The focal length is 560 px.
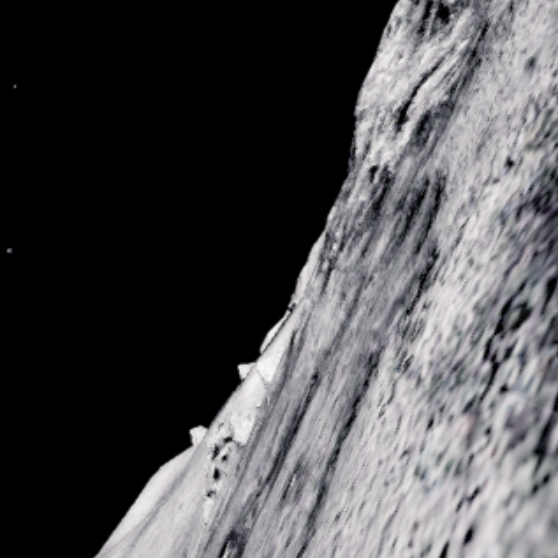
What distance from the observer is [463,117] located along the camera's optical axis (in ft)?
8.78

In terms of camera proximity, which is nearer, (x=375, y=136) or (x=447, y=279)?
(x=447, y=279)

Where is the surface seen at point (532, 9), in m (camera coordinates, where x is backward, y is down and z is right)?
(-2.29, -1.12, 1.04)

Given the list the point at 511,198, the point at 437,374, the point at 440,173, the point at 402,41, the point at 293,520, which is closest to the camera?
the point at 437,374

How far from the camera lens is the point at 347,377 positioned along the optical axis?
93.8 inches

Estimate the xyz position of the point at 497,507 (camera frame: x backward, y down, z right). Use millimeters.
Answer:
(-854, 294, 288)

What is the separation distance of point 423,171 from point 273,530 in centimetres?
195

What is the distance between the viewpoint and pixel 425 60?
574 centimetres

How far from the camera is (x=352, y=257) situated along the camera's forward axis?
461cm

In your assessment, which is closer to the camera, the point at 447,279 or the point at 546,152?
the point at 546,152

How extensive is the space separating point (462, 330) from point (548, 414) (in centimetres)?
54

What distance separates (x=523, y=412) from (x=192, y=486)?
5753cm

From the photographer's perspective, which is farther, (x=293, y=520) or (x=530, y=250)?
(x=293, y=520)

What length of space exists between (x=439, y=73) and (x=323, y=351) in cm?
268

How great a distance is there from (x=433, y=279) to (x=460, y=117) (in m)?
1.34

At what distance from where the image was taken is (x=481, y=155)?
1967mm

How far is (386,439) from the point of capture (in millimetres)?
1473

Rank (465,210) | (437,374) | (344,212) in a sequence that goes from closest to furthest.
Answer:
(437,374), (465,210), (344,212)

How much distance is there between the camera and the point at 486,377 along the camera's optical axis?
112 centimetres

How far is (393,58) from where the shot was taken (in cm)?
716

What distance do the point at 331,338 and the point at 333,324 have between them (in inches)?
10.1

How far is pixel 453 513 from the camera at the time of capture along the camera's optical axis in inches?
38.0

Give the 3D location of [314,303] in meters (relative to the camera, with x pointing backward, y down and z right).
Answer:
(-5.76, 0.19, 0.33)
